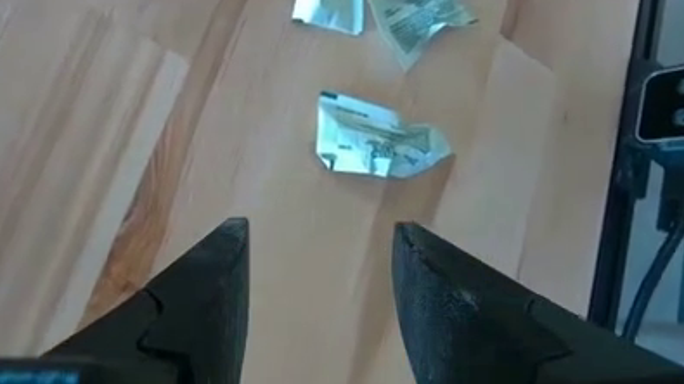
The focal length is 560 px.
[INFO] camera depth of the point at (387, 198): 9.4 inches
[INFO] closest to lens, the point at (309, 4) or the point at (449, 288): the point at (449, 288)
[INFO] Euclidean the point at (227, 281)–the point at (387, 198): 6.4 inches
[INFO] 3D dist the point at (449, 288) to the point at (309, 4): 6.6 inches
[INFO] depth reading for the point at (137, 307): 2.7 inches
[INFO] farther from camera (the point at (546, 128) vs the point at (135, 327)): the point at (546, 128)
